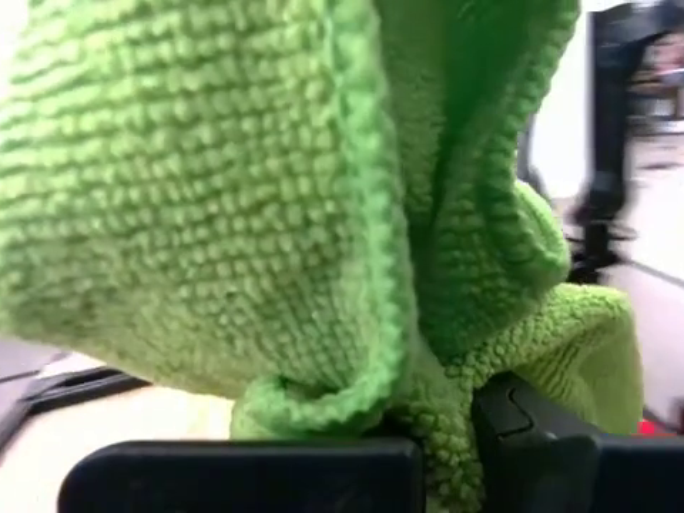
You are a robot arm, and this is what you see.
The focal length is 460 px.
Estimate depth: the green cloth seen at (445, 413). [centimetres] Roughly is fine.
Roughly 7 centimetres from the viewpoint.
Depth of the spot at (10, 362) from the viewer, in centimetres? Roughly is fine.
Approximately 306 centimetres.
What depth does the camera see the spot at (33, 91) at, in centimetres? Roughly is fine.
About 7 centimetres from the camera.
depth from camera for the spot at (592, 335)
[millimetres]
The spot at (592, 335) sits about 91 millimetres away.
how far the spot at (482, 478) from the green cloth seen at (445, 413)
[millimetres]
10 millimetres or so.
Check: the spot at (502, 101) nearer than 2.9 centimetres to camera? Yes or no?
no
